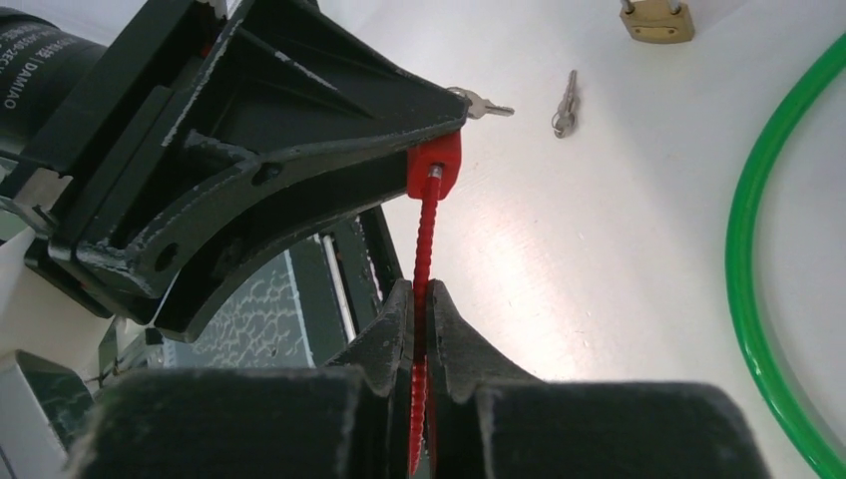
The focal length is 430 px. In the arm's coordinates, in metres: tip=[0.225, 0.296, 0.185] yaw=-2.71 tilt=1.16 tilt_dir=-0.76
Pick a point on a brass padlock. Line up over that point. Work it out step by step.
Brass padlock: pixel (656, 19)
Where the gripper would land: (599, 289)
Error right in the picture ≈ 0.050 m
Error up in the picture ≈ 0.159 m
Picture right, in the arm's axes = (cos(yaw), sin(yaw)) = (cos(-2.71), sin(-2.71)) = (-0.908, -0.418)
Picture up, in the arm's axes = (-sin(yaw), cos(yaw)) = (0.418, -0.908)
Move = error right × picture right + error up × picture up = 0.050 × (-0.908, -0.418) + 0.159 × (0.418, -0.908) = (0.021, -0.165) m
New position = tip + move = (0.225, 0.296) + (0.021, -0.165) = (0.246, 0.131) m
Distance to move = √(0.021² + (-0.165)²) = 0.166 m
Lined up before the move (within 0.02 m)? 0.166 ≥ 0.02, so no
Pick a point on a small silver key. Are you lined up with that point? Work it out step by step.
Small silver key: pixel (565, 115)
Where the gripper would land: (599, 289)
Error right in the picture ≈ -0.016 m
Error up in the picture ≈ 0.123 m
Picture right, in the arm's axes = (cos(yaw), sin(yaw)) = (cos(-2.71), sin(-2.71)) = (-0.908, -0.418)
Picture up, in the arm's axes = (-sin(yaw), cos(yaw)) = (0.418, -0.908)
Move = error right × picture right + error up × picture up = -0.016 × (-0.908, -0.418) + 0.123 × (0.418, -0.908) = (0.066, -0.105) m
New position = tip + move = (0.225, 0.296) + (0.066, -0.105) = (0.291, 0.191) m
Distance to move = √(0.066² + (-0.105)²) = 0.124 m
Lined up (within 0.02 m)? 0.124 ≥ 0.02, so no
